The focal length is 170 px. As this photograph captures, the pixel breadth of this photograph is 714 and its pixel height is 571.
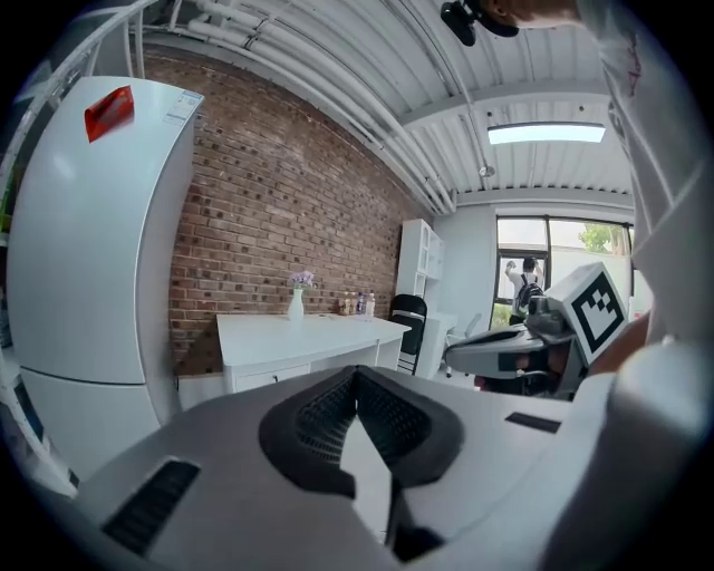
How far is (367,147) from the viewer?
160.4 centimetres

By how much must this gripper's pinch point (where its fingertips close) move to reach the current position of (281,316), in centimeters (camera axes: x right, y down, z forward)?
(-53.5, 15.7, 98.9)

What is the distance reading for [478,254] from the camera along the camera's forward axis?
258.4cm

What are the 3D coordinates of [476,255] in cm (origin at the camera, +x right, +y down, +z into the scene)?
(209.9, -53.0, 259.6)

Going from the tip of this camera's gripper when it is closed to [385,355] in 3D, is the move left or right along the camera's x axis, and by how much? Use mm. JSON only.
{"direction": "right", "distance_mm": 220}

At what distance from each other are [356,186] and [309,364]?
5.230ft

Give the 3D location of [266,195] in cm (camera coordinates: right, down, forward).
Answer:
(-60.9, -60.1, 96.2)

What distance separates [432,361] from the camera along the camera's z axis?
1.662 meters

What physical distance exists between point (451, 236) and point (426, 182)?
49.04 inches

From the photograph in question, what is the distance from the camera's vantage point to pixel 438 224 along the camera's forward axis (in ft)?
9.971

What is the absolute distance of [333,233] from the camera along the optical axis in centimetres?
140.1

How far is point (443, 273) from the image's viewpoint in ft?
9.369

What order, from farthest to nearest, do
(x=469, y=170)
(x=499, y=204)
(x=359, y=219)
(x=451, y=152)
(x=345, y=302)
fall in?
(x=499, y=204)
(x=469, y=170)
(x=451, y=152)
(x=359, y=219)
(x=345, y=302)

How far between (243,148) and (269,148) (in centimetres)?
18.3

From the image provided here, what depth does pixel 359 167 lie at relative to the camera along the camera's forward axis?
1.550 metres

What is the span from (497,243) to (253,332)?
3.600 metres

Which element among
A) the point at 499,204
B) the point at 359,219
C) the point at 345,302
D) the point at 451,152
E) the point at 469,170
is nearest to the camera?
the point at 345,302

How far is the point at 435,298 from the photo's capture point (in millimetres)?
2670

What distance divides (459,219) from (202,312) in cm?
379.4

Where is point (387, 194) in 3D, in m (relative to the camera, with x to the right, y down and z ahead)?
(0.370, -1.139, 1.932)

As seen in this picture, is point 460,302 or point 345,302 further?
point 460,302

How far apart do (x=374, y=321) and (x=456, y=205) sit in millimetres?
3002

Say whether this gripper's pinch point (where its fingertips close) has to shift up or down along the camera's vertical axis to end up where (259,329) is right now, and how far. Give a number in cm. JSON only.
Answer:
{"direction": "down", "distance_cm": 16.5}

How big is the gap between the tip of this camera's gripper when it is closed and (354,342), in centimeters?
73.8

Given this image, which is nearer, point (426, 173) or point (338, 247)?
point (338, 247)

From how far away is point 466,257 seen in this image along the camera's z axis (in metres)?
2.688

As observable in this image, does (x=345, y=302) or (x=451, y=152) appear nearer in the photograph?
(x=345, y=302)
